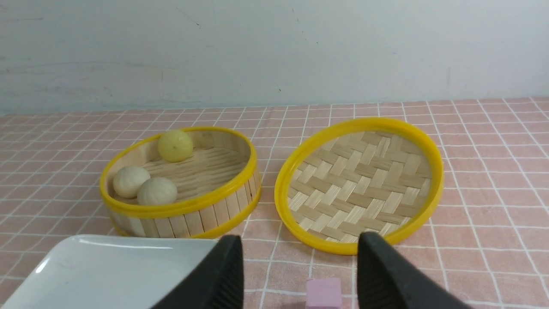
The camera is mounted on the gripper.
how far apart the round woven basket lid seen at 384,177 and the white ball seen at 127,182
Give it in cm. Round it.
It's about 36 cm.
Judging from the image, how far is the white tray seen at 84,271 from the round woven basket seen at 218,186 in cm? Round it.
Straight line: 20 cm.
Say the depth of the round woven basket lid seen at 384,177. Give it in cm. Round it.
Maybe 53 cm.
